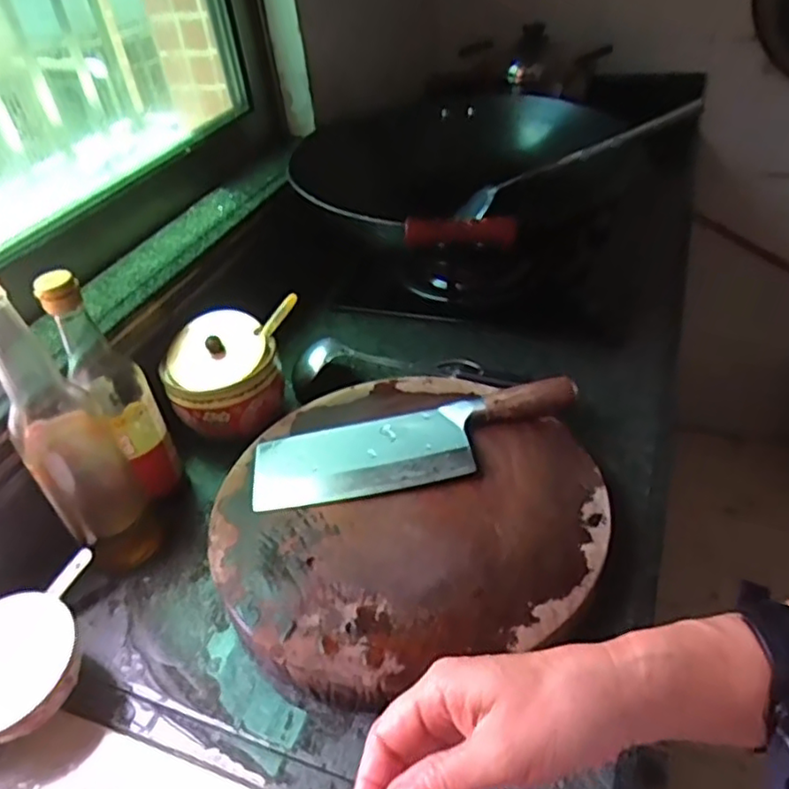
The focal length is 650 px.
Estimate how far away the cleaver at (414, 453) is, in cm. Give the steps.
Endpoints: (253, 473), (572, 401)
True size ≈ 31.0 cm
Apparent size = √((572 - 253)² + (473 - 401)²) = 327 px
Depth = focal length · true size / apparent size = 650 · 31.0 / 327 = 61.6 cm
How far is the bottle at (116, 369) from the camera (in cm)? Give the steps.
Endpoints: (37, 277), (179, 485)
True size ≈ 22.8 cm
Apparent size = √((179 - 37)² + (485 - 277)²) = 252 px
Depth = focal length · true size / apparent size = 650 · 22.8 / 252 = 58.8 cm
